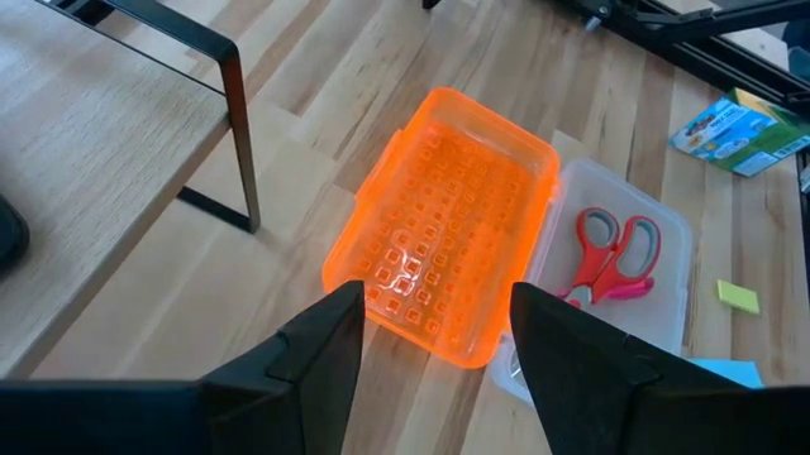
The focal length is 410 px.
### Give me the depth of the orange lid @ (437, 239). Use cm. Round it. Just the number.
34

### I'd like to know the width of the orange lid @ (437, 239). Use cm. Round it. Just the number.
15

### Could you work out the distance between the orange lid @ (437, 239) and the red-handled scissors @ (603, 282)? Use cm. Round it. Just the number.
14

